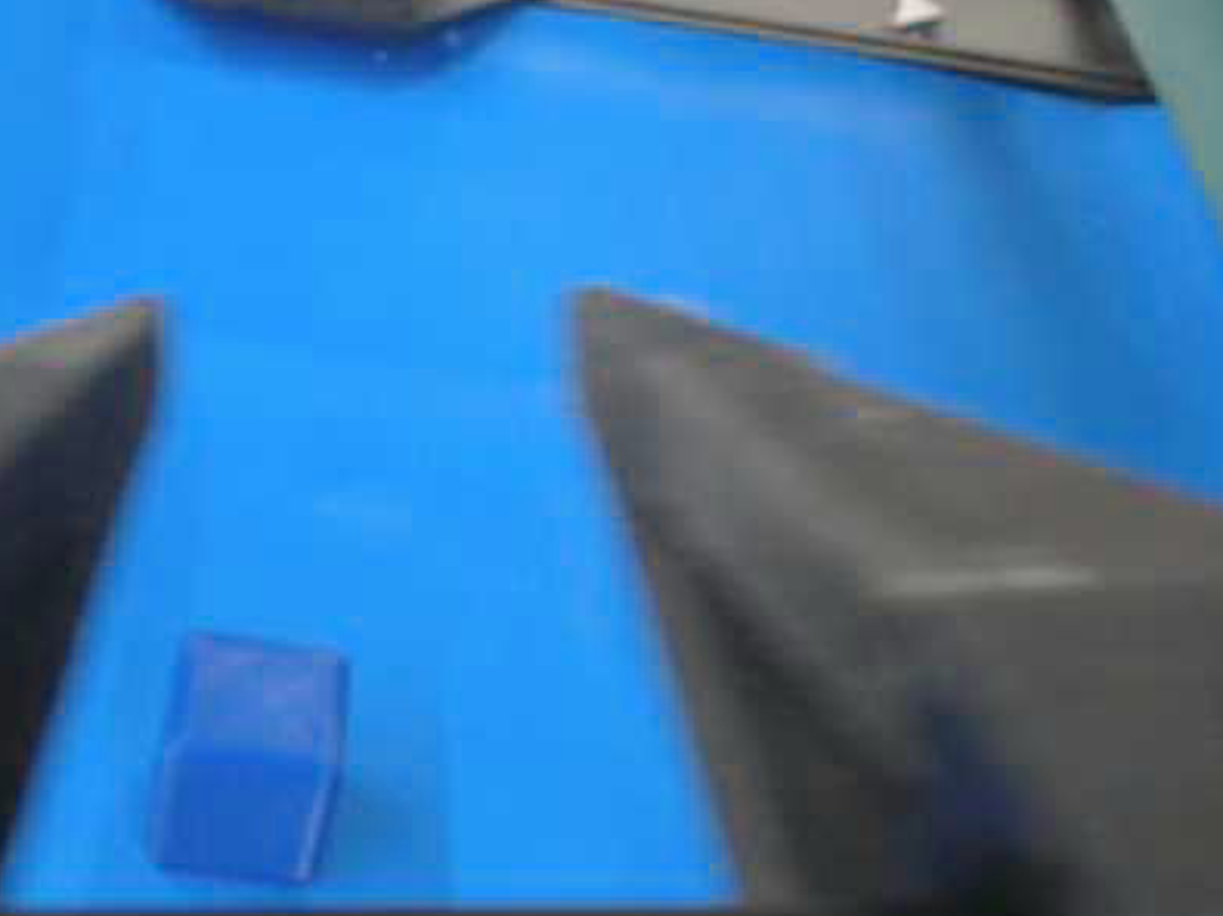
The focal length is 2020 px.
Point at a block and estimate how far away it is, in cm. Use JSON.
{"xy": [249, 753], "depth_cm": 42.5}
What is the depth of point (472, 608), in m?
0.540
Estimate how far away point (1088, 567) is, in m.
0.093
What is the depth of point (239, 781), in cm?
42.7
